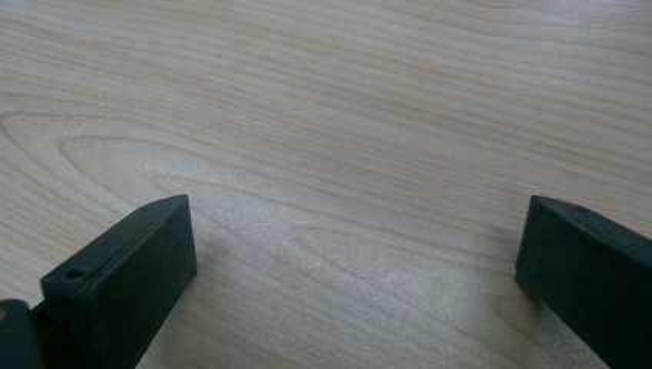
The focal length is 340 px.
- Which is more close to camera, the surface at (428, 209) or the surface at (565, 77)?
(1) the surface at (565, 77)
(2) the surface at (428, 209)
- (2)
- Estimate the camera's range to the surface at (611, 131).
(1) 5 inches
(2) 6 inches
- (1)
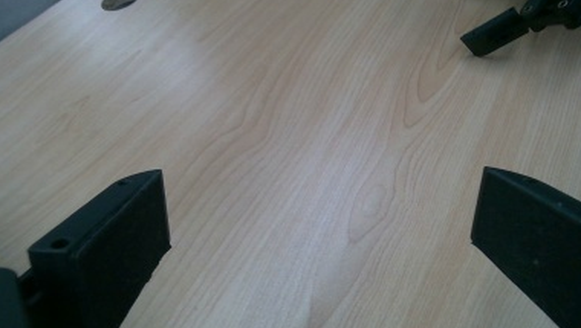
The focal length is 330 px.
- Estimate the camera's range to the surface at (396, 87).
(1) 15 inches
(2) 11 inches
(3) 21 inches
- (2)
